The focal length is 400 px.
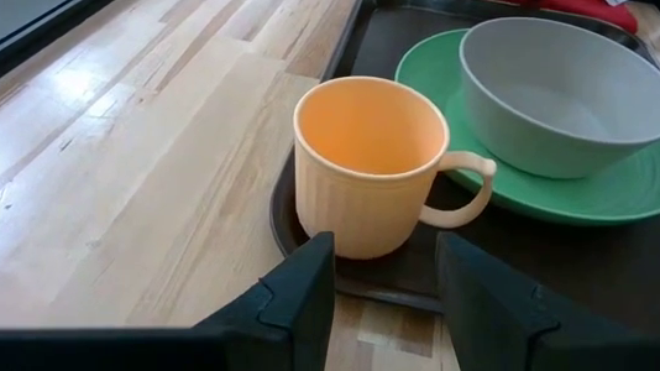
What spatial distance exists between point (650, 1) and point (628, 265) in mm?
558

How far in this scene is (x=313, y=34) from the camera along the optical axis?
46.7cm

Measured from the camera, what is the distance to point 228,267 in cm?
26.1

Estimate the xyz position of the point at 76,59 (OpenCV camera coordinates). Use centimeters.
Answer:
(-24.8, -12.3, 40.5)

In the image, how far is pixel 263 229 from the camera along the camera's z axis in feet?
0.927

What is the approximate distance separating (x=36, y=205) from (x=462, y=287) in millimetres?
307

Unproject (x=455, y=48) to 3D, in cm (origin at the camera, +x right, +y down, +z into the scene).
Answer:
(12.9, -13.9, 40.0)

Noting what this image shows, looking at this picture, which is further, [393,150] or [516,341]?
[393,150]

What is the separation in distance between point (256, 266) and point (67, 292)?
110mm

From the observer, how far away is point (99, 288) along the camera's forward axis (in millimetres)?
249

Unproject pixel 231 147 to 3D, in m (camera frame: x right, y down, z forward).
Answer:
(-0.080, -0.031, 0.335)

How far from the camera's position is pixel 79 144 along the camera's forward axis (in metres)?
0.328

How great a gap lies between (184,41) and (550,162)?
14.94 inches

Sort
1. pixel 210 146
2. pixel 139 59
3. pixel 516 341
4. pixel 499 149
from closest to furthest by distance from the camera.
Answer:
1. pixel 516 341
2. pixel 499 149
3. pixel 210 146
4. pixel 139 59

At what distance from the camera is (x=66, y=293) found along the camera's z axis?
0.245m

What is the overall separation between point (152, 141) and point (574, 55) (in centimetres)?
38.1

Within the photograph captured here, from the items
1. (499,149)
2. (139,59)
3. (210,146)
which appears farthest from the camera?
(139,59)

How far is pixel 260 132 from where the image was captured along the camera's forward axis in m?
0.348

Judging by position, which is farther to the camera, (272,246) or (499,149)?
(499,149)

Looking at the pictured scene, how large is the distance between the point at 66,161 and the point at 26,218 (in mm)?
54

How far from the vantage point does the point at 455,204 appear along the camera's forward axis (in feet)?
0.990

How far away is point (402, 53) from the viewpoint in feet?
1.455
